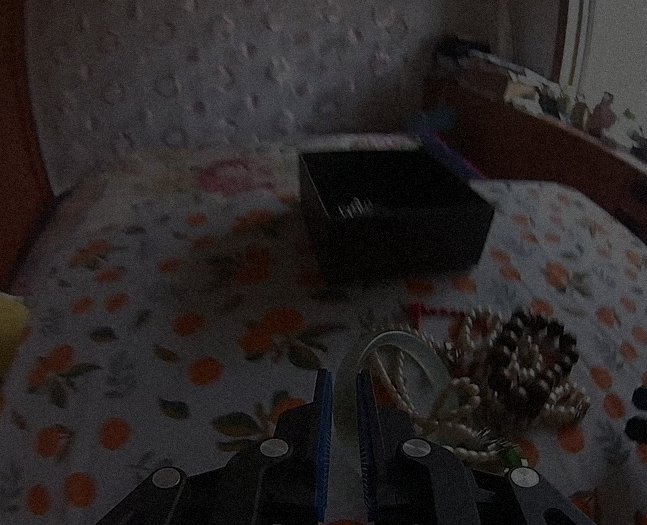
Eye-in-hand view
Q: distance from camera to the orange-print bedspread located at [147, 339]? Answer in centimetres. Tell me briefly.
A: Around 20.3 centimetres.
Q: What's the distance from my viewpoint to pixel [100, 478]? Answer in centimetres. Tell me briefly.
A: Estimated at 12.6 centimetres.
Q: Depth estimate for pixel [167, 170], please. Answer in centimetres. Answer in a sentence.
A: It's 113.5 centimetres away.
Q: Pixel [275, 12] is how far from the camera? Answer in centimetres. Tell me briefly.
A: Roughly 158.8 centimetres from the viewpoint.
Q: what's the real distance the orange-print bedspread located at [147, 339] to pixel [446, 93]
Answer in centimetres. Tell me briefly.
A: Straight line: 218.4 centimetres.
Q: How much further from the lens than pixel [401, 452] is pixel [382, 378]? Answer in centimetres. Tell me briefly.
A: 10.6 centimetres farther.
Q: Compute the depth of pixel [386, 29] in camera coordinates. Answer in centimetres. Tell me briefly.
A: Around 177.6 centimetres.
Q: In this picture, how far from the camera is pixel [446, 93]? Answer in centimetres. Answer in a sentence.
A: It's about 188.0 centimetres away.
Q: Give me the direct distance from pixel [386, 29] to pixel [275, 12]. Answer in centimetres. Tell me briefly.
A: Somewhere around 67.6 centimetres.
